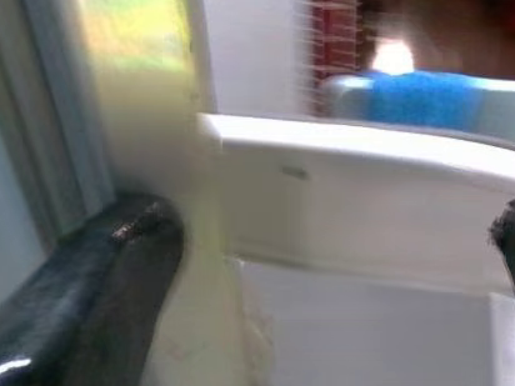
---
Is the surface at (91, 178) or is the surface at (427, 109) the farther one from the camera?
The more distant is the surface at (427, 109).
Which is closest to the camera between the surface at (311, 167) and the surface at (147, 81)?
The surface at (147, 81) is in front.
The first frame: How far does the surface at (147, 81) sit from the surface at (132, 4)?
They're about 0.6 in apart.
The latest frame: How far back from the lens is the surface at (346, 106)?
It's roughly 26.7 in from the lens.
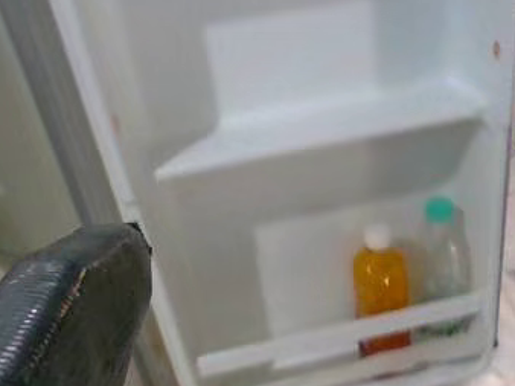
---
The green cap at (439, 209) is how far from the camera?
I'd estimate 23.7 in.
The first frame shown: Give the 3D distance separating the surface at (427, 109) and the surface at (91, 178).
~23.5 in
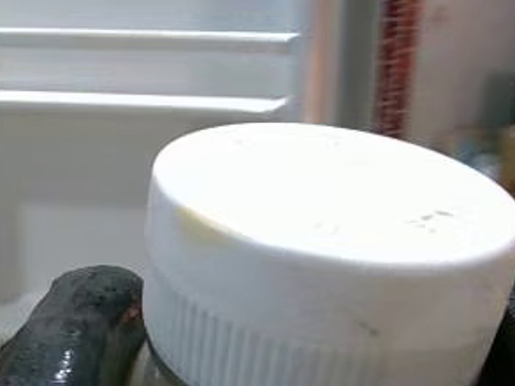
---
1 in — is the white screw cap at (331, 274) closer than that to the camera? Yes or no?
no
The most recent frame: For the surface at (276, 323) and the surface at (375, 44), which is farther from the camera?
It would be the surface at (375, 44).
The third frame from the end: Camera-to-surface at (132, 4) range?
Its depth is about 3.7 in.
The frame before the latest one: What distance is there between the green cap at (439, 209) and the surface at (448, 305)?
Straight line: 4.0 in.
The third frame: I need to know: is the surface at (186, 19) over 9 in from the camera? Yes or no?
yes
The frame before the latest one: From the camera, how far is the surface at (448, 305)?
About 24.4 in from the camera.
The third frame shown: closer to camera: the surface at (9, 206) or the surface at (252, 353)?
Should be the surface at (252, 353).
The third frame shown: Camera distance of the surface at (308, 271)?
Approximately 2.2 in.
